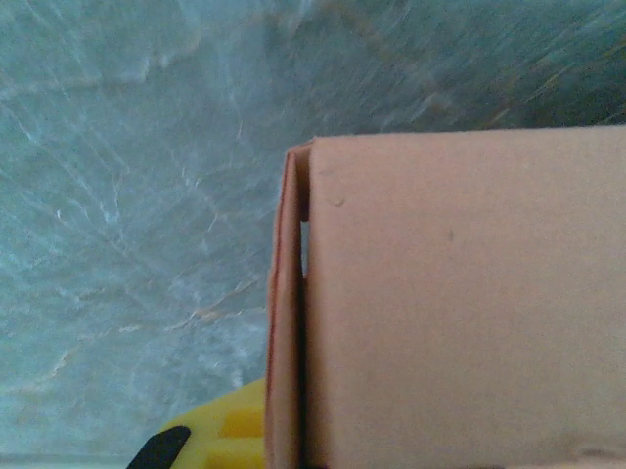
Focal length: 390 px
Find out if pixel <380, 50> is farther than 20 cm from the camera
no

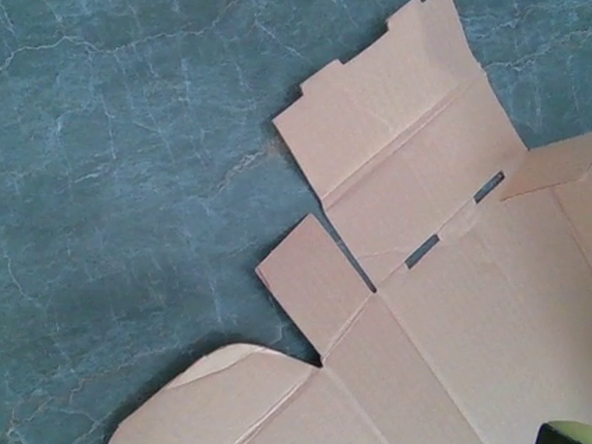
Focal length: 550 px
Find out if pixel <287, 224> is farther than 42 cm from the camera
no

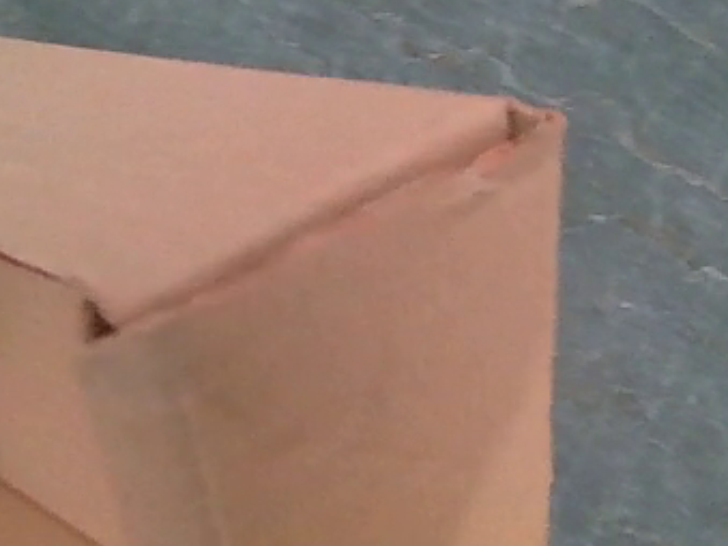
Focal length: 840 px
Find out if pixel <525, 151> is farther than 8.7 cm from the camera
no

